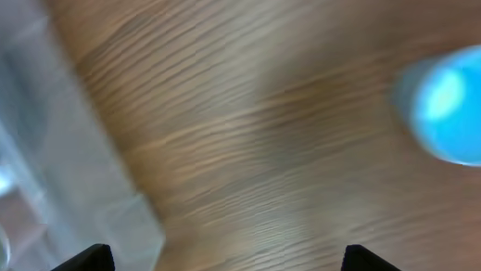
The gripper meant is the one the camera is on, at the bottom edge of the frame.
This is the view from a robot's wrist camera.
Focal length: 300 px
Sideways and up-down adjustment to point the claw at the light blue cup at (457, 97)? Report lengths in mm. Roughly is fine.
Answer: 203 mm right, 7 mm up
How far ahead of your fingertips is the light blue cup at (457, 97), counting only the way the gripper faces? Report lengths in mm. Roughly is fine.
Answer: approx. 184 mm
